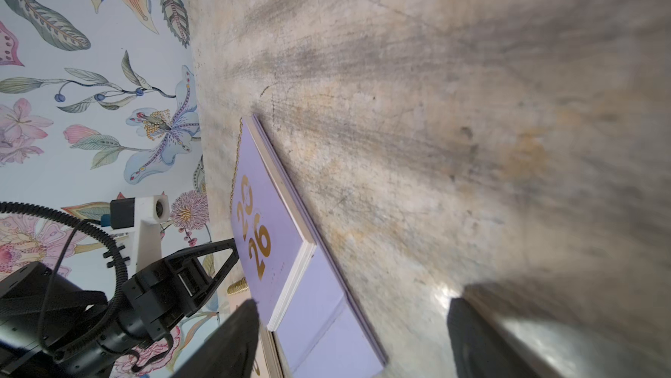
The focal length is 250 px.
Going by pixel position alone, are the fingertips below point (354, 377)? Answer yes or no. no
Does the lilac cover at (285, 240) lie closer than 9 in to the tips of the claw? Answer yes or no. yes
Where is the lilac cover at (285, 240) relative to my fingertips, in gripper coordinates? 2.0 in to the left; 1.4 in down; 3.3 in forward
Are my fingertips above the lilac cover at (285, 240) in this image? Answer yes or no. no
